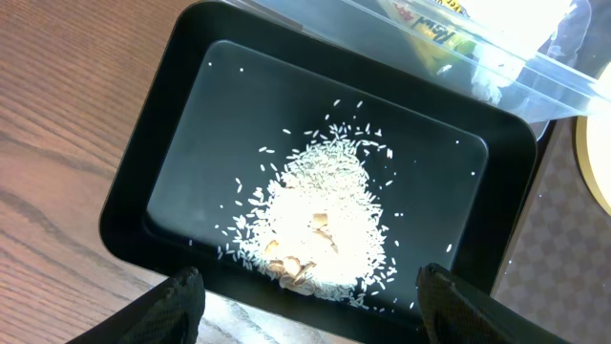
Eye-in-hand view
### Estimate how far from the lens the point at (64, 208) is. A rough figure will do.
Around 9 inches.

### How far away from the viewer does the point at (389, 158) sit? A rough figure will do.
Around 10 inches.

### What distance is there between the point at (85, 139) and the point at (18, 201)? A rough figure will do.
Around 3 inches.

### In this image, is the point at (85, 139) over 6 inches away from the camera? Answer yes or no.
Yes.

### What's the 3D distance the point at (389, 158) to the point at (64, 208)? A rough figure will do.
Around 10 inches.

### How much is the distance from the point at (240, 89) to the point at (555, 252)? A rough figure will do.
Around 12 inches.

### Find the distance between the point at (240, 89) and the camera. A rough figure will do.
Around 10 inches.

